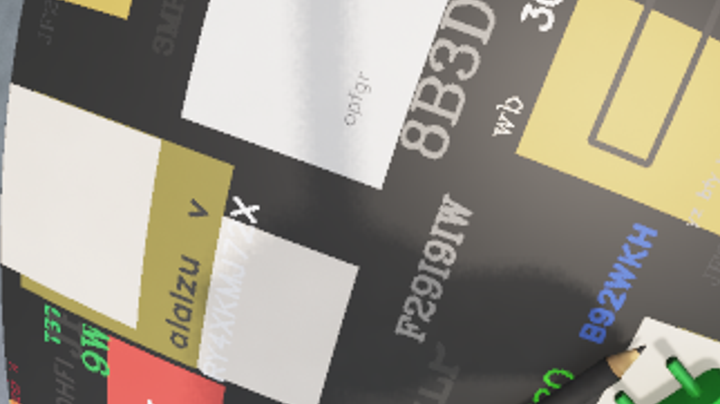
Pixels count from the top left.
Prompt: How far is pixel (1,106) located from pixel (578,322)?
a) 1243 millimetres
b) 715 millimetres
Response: a

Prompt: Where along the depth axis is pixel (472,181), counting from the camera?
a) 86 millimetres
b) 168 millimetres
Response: b

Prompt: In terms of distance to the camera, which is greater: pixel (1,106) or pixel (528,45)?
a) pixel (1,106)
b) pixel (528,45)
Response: a

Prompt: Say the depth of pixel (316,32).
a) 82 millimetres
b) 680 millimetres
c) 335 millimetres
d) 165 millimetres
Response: d

